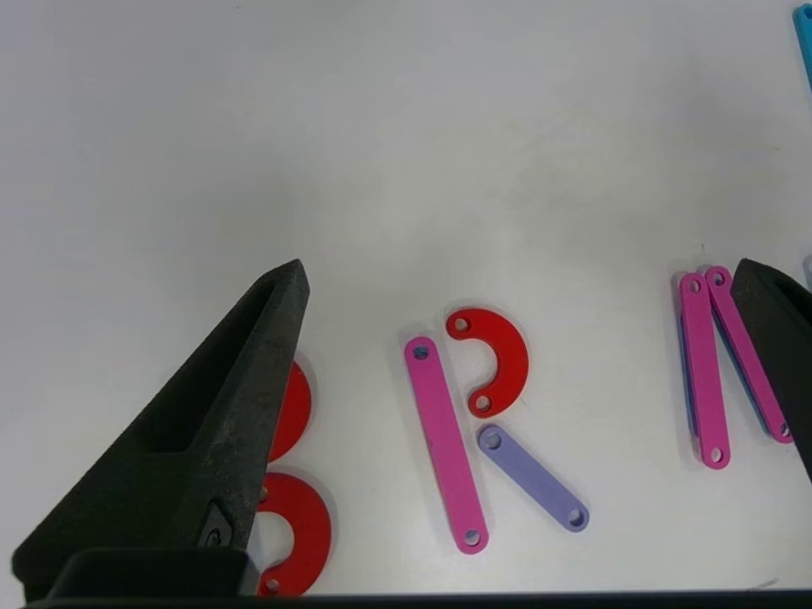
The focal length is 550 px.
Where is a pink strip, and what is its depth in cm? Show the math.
Position in the image: (421, 352)
Opposite edges: (417, 338), (474, 552)
Apparent size = sqrt((474 - 417)^2 + (552 - 338)^2) = 221 px
True size ≈ 13.1 cm
Distance = focal length * true size / apparent size = 550 * 13.1 / 221 = 32.6 cm
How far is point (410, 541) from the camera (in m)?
0.321
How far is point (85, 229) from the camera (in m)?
0.314
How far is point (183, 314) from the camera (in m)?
0.316
